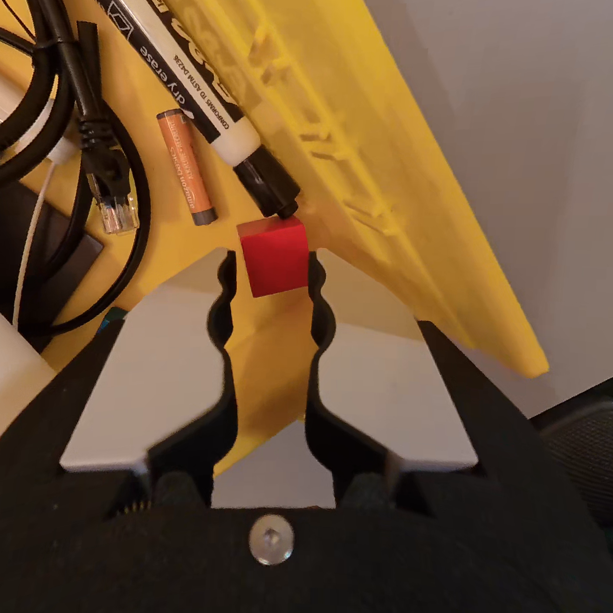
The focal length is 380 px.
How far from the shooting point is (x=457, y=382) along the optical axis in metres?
0.08

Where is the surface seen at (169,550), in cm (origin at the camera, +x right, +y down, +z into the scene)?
(-1.8, 3.1, 5.0)

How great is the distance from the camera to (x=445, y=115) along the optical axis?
0.16 m

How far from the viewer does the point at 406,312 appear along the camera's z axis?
0.10m

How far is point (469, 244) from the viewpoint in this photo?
0.07 m

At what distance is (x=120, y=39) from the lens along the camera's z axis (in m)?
0.12

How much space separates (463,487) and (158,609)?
1.83 inches

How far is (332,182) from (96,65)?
0.299 feet

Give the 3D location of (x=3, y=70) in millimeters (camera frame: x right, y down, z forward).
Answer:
(-106, -83, 118)

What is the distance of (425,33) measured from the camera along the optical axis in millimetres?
148

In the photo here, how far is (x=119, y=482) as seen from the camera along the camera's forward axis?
0.198 feet

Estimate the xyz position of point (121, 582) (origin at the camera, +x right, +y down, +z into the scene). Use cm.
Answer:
(-2.3, 3.3, 4.7)

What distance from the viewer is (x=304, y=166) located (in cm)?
11.8

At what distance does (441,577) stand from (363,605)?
0.01 m

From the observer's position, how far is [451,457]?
6.8cm
